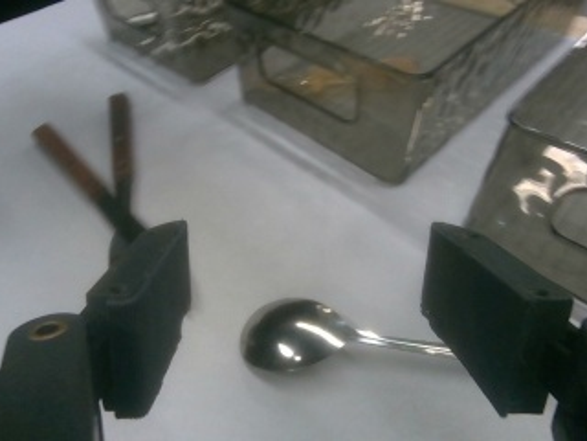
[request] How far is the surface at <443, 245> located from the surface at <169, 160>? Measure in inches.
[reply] 9 inches.
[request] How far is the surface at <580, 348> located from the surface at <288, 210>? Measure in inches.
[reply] 7 inches.
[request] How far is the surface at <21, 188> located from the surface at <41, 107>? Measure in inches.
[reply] 4 inches.
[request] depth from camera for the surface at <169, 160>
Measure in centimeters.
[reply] 28 centimeters.
